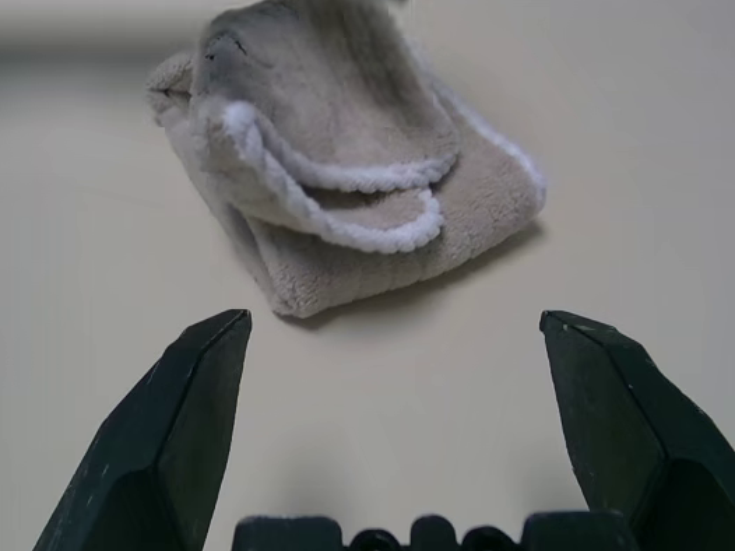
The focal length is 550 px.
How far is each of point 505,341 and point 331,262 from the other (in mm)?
75

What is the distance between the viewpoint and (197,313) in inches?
7.97

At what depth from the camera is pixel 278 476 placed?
168mm

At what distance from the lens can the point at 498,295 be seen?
0.769ft

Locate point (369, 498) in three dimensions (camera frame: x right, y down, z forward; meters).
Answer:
(0.001, 0.069, 0.169)

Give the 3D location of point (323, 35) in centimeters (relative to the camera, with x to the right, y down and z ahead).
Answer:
(-2.0, -10.7, 24.5)

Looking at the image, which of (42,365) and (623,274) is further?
(623,274)

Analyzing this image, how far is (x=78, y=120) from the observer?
0.264 metres

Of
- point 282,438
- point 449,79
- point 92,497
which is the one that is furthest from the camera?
point 449,79

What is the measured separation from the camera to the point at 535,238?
26.3 centimetres

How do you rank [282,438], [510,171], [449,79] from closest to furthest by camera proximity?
[282,438] → [510,171] → [449,79]

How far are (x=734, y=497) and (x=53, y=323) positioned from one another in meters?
0.198

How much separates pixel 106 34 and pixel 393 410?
28.4cm

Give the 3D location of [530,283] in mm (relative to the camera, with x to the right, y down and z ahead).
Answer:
(71, 4, 242)

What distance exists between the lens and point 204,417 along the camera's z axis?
9.4cm

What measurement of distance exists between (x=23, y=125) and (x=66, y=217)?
0.072 metres

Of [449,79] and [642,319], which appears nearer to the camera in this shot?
[642,319]

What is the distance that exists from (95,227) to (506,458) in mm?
183

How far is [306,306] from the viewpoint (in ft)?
0.673

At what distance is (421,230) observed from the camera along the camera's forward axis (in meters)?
0.219

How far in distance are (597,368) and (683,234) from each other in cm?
22.3

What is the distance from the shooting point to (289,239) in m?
0.209

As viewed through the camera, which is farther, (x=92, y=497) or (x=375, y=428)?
(x=375, y=428)
